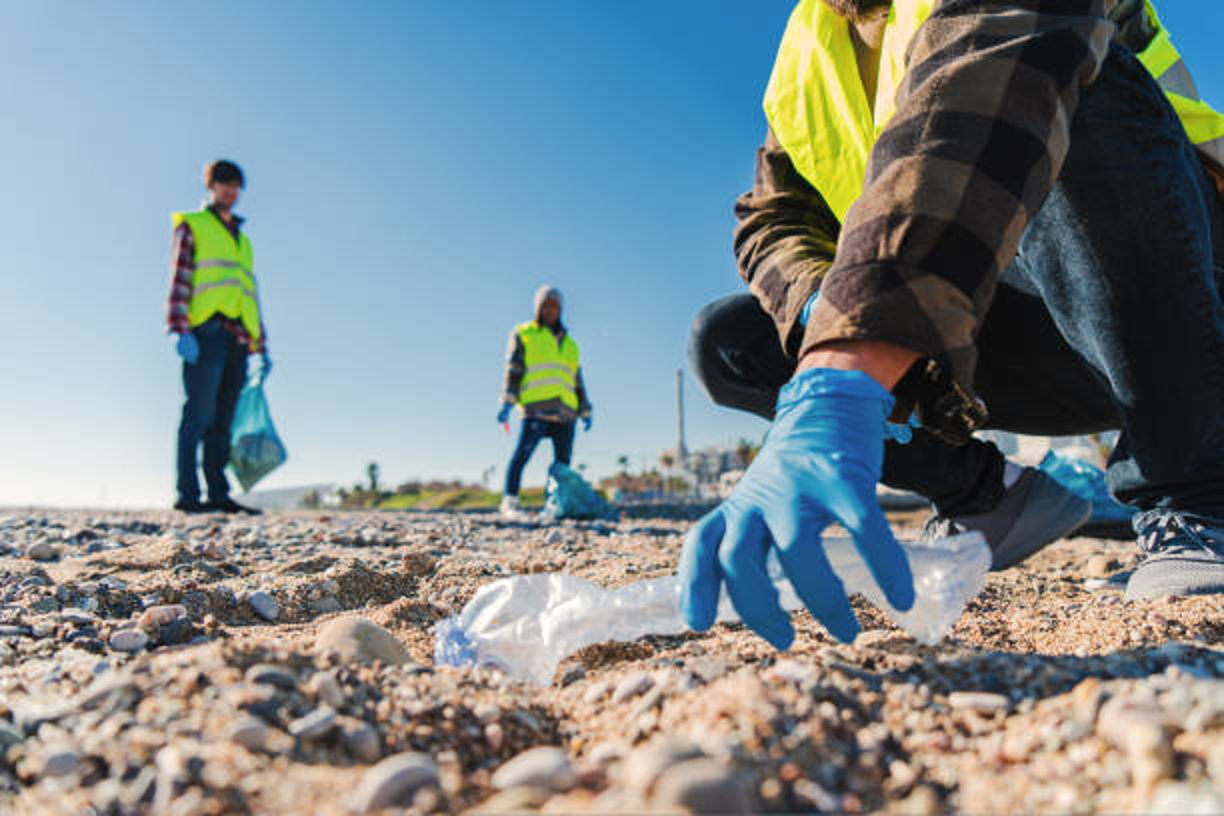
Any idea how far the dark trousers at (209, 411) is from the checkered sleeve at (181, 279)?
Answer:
approx. 0.68 metres
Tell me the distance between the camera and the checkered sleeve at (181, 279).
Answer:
approx. 4.69 metres
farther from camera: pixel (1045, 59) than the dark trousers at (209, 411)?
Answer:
no
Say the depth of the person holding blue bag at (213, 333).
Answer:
approx. 4.72 metres
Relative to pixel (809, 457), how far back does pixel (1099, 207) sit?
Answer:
approx. 0.28 metres
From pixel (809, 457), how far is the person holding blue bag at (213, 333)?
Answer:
approx. 3.90 metres
